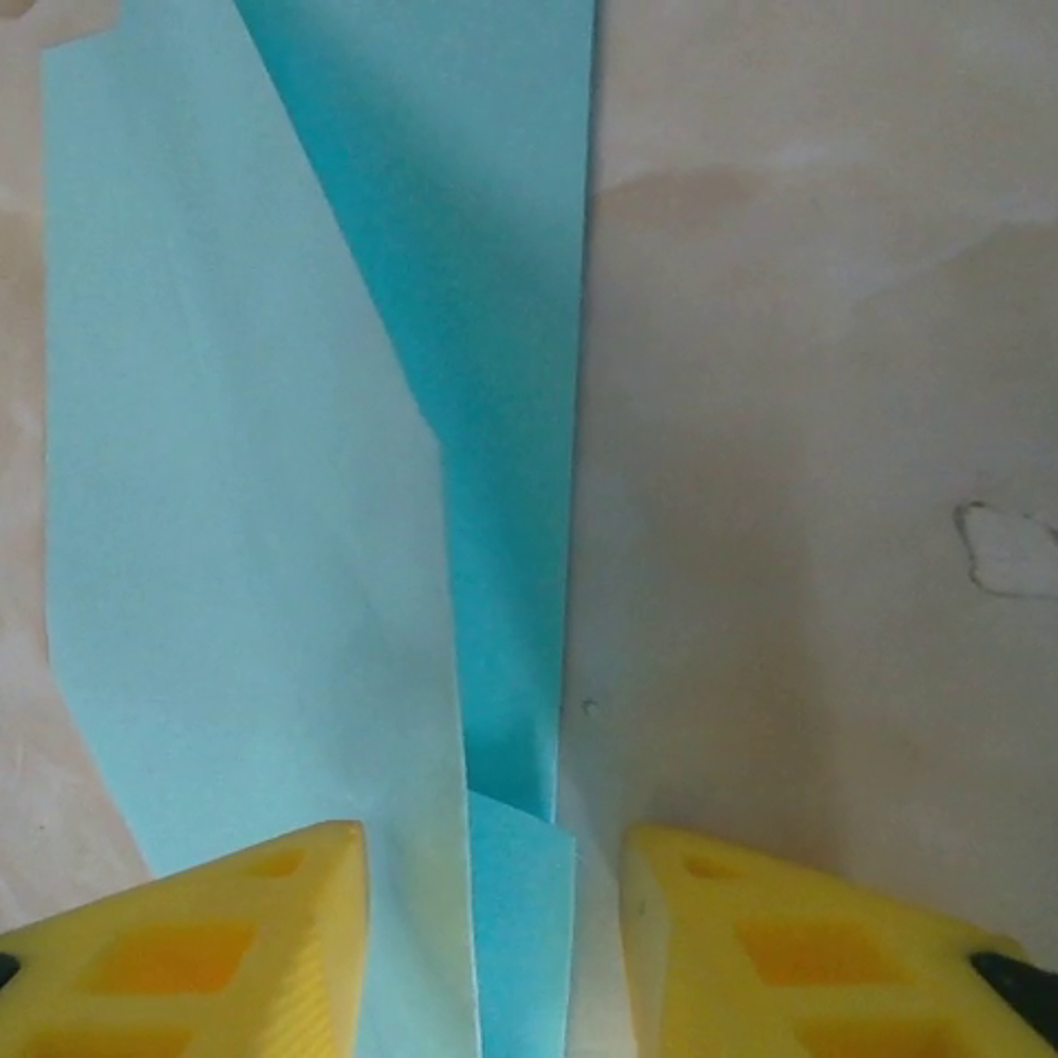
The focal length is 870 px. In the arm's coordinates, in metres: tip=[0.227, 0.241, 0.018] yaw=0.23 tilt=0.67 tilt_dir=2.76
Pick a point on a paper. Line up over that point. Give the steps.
Paper: pixel (252, 596)
Spot straight below the gripper: (535, 837)
Offset right in the image ≈ -0.045 m
Offset up in the image ≈ 0.025 m
Image right, in the arm's axes = (cos(yaw), sin(yaw)) = (cos(0.23), sin(0.23)) = (0.974, 0.228)
Image up, in the arm's axes = (-sin(yaw), cos(yaw)) = (-0.228, 0.974)
Move = offset right * image right + offset up * image up = -0.045 * (0.974, 0.228) + 0.025 * (-0.228, 0.974) = (-0.050, 0.014) m
Target = tip + move = (0.227, 0.241) + (-0.050, 0.014) = (0.177, 0.255) m
Length of the move = sqrt((-0.050)^2 + 0.014^2) = 0.052 m
Lined up to begin with (within 0.02 m)? 0.052 >= 0.02, so no
